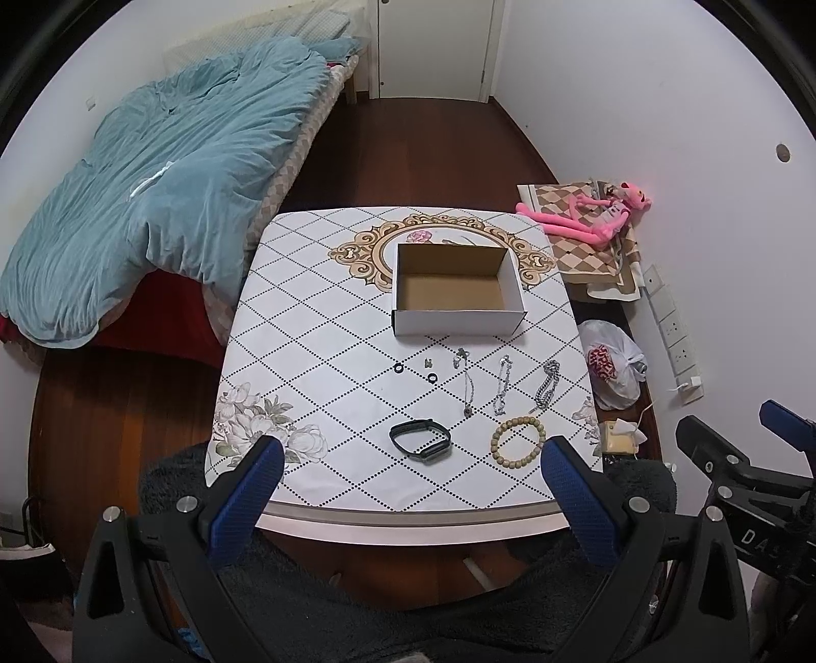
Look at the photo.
Input: Suppose a coordinate system puts the black smartwatch at a higher x than the pink plush toy. Toward which image side, left or right, does x increase?
A. right B. left
Output: B
Input: Would the horizontal pixel coordinate of the centre be larger than that of the pink plush toy?
A. no B. yes
Output: A
Input: With y measured upward from the image's bottom edge, is the y of the black smartwatch less than the y of the pink plush toy?
A. no B. yes
Output: B
